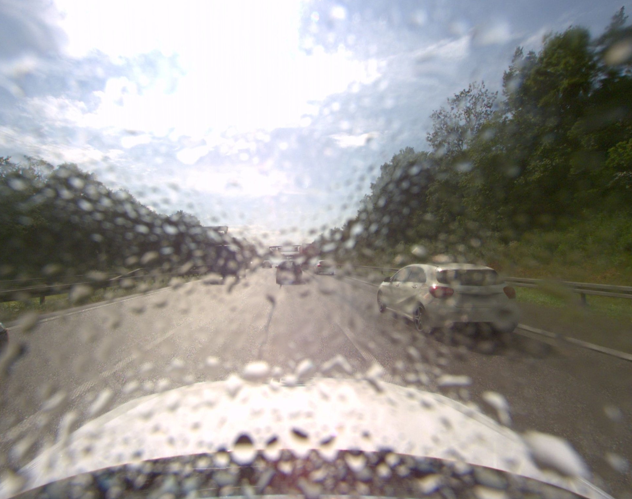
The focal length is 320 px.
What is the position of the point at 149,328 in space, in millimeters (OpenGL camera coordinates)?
(-3746, -1743, -6660)

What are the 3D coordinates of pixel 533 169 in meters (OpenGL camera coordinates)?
(13.20, 4.81, -21.17)

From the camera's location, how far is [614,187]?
1727 centimetres

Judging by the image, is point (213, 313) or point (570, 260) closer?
point (213, 313)

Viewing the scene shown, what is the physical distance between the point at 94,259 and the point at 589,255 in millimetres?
63152

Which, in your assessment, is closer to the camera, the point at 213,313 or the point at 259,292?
the point at 213,313

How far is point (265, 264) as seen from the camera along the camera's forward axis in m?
61.5

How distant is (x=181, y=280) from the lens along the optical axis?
21.1m

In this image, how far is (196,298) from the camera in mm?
12271

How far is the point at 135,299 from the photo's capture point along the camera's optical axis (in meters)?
12.1

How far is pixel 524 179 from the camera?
68.2ft

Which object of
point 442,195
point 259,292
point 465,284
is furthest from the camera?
point 442,195

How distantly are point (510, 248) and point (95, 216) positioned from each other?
56000 millimetres

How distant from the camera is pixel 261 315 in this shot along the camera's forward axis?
27.8ft

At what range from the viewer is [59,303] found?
960 centimetres

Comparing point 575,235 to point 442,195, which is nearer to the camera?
point 575,235

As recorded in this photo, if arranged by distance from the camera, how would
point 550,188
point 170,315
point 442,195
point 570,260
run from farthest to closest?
point 442,195 > point 550,188 > point 570,260 > point 170,315

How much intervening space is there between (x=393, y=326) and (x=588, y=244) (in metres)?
13.4

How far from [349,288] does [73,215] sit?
49.7 meters

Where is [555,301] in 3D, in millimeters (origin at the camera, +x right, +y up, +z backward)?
(7531, -1660, -10906)

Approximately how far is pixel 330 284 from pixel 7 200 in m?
38.9

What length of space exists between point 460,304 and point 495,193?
2055 cm

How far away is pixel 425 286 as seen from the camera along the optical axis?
6512mm
